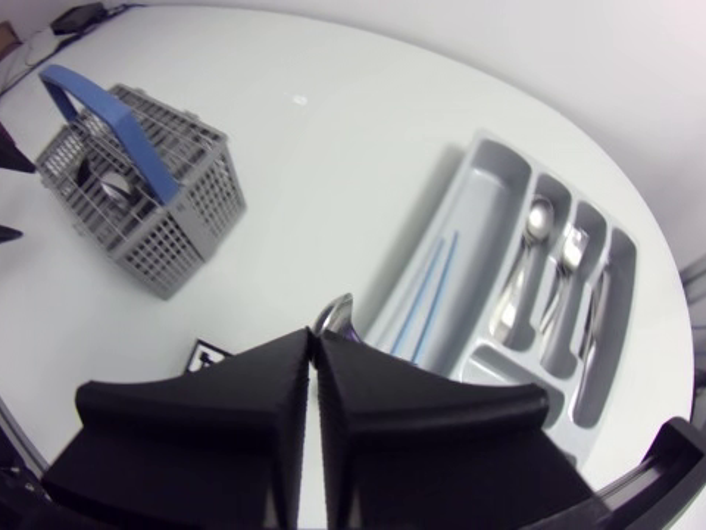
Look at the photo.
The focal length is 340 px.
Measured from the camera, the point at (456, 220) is thirty-eight centimetres away.
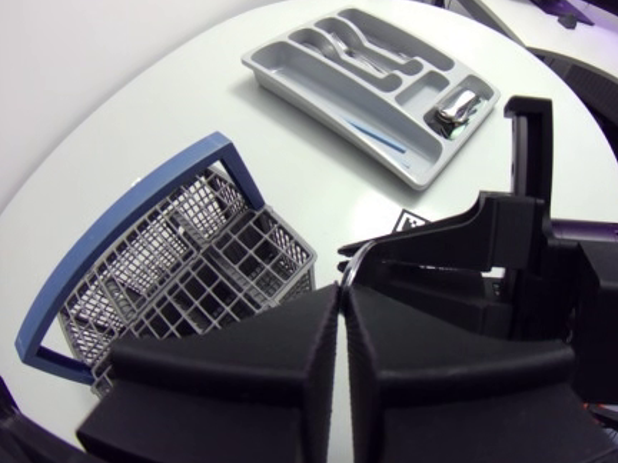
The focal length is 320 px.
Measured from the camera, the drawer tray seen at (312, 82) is fifty-one centimetres away.
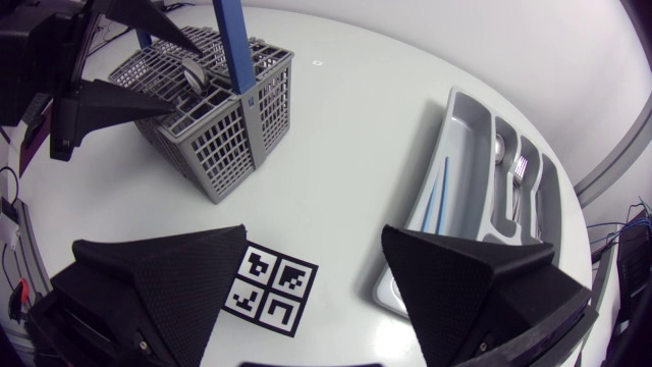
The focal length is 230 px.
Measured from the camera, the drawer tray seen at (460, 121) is thirty-six centimetres away.
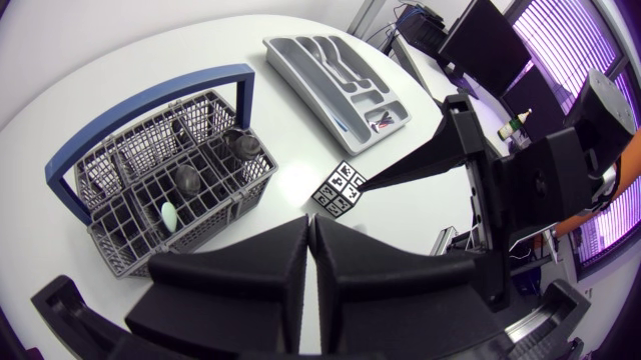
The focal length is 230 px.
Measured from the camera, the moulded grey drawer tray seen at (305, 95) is forty-eight centimetres away.
